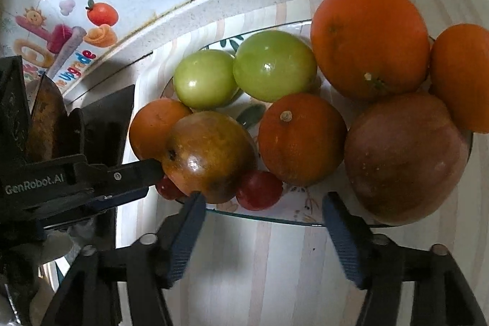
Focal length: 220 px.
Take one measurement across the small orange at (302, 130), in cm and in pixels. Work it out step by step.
Physical size ≈ 5.1 cm
Endpoints: (295, 184), (308, 93)
Size in pixels = √((308 − 295)² + (184 − 93)²) = 92 px
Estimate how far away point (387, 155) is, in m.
0.083
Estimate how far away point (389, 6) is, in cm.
8.6
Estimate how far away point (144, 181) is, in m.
0.128
